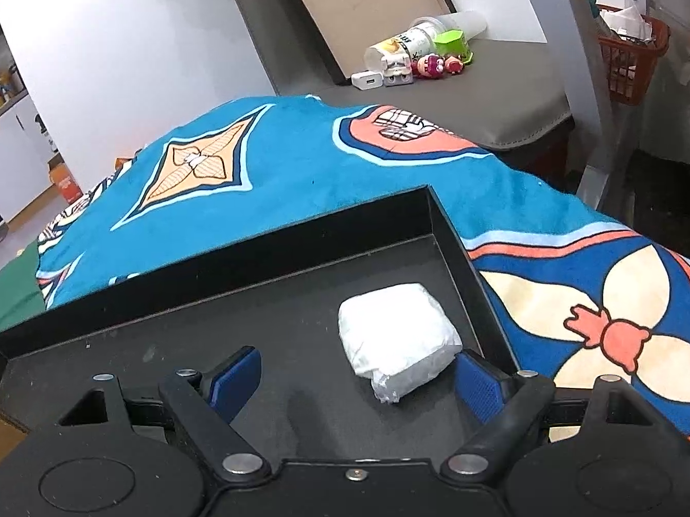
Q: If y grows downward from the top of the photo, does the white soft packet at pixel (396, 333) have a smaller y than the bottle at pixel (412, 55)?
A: no
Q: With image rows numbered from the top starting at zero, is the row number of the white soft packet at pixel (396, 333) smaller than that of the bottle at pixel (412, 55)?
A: no
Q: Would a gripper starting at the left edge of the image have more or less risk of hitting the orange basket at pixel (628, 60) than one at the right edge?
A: less
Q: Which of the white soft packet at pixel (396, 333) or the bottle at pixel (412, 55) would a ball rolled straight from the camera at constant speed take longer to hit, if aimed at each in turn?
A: the bottle
